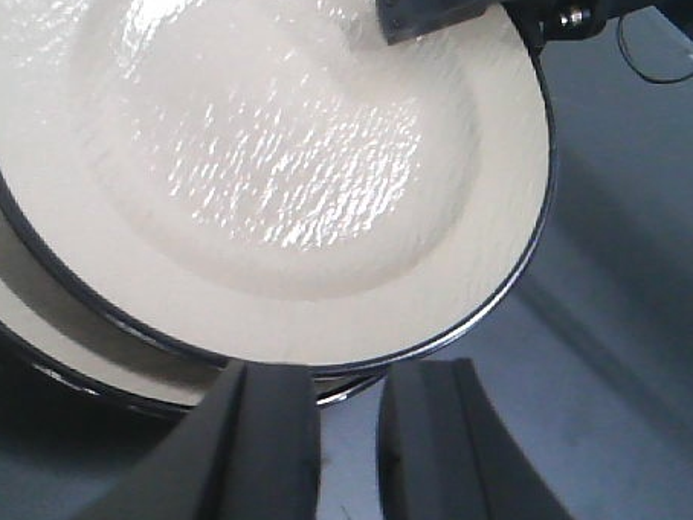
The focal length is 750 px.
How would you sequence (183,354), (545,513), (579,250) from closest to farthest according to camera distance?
(545,513)
(183,354)
(579,250)

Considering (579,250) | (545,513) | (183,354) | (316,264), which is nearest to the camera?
(545,513)

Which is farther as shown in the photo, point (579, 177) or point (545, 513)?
point (579, 177)

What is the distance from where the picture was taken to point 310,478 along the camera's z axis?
0.286 feet

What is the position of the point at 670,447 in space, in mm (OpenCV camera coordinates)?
(167, 97, 396)

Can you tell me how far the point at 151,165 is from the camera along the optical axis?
0.268 meters

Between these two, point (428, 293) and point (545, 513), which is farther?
point (428, 293)

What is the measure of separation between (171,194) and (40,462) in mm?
107

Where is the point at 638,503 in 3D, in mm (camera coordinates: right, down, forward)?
(141, 117, 371)

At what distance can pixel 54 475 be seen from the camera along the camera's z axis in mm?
278

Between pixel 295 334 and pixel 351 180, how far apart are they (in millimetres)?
74

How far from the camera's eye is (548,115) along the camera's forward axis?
31.6 cm

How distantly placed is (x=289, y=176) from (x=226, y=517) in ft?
0.722

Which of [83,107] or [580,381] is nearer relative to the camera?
[83,107]

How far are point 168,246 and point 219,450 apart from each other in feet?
0.574

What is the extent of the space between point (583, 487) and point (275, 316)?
7.61 inches

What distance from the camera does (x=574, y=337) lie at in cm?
40.6

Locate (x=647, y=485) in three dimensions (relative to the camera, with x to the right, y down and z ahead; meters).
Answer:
(0.148, 0.111, 0.378)

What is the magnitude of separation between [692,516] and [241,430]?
1.171ft

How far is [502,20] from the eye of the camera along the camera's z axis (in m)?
0.325

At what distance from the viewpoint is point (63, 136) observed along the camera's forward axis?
253mm

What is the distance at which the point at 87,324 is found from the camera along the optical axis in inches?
9.43

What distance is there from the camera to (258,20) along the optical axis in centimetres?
30.7
